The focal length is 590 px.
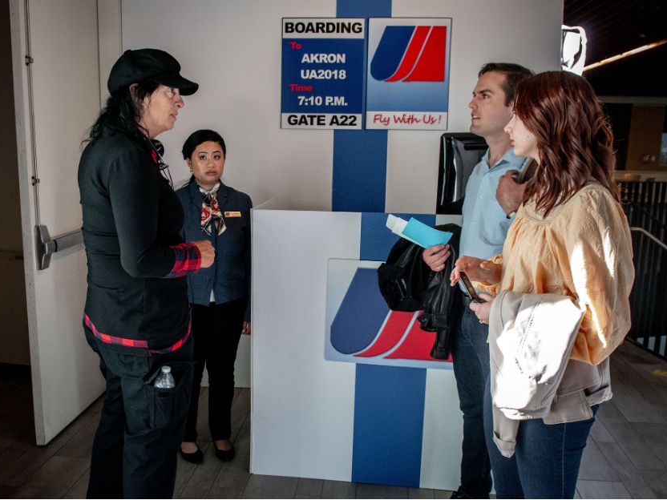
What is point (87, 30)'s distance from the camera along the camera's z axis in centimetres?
322

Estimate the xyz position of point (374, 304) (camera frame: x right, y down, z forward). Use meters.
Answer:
(0.17, 0.23, 2.44)

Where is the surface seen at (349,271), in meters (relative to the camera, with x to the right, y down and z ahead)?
(0.07, 0.09, 2.45)

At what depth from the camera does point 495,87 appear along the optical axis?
7.02 feet

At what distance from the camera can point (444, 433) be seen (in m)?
2.52

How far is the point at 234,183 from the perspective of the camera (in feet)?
11.9

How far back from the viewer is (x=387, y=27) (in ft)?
11.1

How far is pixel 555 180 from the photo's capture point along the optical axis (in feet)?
4.52

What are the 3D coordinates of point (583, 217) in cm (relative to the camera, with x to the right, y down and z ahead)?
(54, -7, 129)

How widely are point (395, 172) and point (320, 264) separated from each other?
1263 millimetres

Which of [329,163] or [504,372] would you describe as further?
[329,163]

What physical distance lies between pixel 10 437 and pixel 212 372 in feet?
3.57

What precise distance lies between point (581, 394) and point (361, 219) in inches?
48.6

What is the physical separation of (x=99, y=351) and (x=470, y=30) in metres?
2.65

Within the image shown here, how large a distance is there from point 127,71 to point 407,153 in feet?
6.76

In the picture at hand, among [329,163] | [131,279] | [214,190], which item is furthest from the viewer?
[329,163]

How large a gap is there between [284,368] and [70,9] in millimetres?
2157

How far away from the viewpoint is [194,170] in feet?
8.89

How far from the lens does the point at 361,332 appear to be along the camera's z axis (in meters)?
2.47

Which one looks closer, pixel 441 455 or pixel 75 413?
pixel 441 455

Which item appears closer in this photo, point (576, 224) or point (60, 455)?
point (576, 224)

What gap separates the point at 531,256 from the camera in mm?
1403

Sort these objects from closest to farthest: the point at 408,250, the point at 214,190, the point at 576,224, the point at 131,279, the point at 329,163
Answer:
the point at 576,224 < the point at 131,279 < the point at 408,250 < the point at 214,190 < the point at 329,163
